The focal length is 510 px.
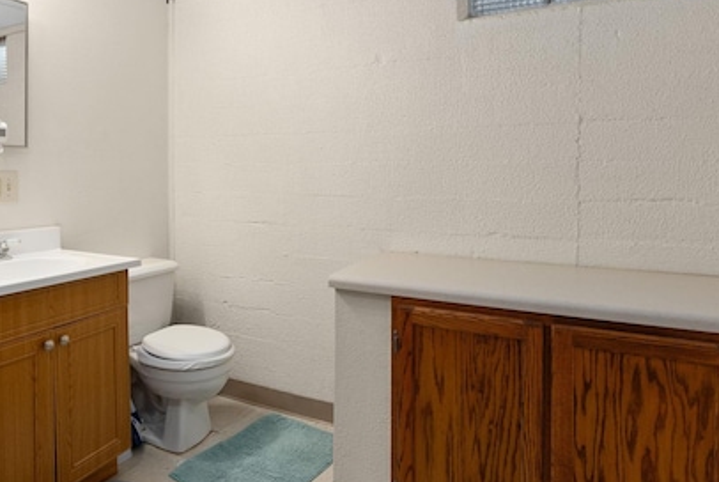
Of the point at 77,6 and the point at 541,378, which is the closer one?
the point at 541,378

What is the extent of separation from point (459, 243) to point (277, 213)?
97 centimetres

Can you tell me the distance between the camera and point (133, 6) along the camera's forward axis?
2.61 meters

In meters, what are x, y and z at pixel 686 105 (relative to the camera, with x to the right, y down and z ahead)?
(1.23, -0.53, 2.04)

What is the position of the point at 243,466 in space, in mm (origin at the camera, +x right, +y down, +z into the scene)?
(-521, 983, 2324)

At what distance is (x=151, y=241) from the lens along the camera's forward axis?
290 centimetres

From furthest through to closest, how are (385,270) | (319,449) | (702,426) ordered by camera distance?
(319,449), (385,270), (702,426)

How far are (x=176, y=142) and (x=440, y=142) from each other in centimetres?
159

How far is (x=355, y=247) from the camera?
2.60 meters

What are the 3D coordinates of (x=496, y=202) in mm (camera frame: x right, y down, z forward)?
(598, -178, 2340)

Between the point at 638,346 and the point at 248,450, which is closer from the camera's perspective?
the point at 638,346

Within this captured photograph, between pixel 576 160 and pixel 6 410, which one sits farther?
pixel 576 160

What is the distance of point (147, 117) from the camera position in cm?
279

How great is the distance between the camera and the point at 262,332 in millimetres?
2863

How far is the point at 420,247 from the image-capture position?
249 centimetres

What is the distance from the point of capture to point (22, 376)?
1695 millimetres

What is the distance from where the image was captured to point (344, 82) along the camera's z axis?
2.52 metres

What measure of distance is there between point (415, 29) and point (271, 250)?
1.36 metres

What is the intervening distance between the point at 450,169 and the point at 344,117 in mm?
590

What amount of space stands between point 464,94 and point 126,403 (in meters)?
2.01

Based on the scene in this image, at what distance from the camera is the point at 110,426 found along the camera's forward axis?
209cm

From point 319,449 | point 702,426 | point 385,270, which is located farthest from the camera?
point 319,449

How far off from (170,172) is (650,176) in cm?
245
